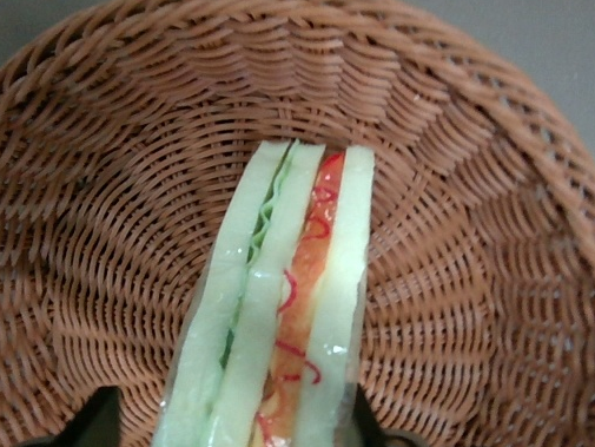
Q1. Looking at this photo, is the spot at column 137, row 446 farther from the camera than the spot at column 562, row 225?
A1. Yes.

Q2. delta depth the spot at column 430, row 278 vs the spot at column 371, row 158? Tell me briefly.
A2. 3.0 centimetres behind.

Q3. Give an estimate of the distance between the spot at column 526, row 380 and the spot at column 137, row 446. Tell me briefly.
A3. 19.2 centimetres

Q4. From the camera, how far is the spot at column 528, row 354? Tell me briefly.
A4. About 19.6 centimetres from the camera.

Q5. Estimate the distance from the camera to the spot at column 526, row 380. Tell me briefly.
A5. Somewhere near 19.6 centimetres.

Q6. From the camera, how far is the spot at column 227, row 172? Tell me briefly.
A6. Estimated at 20.1 centimetres.

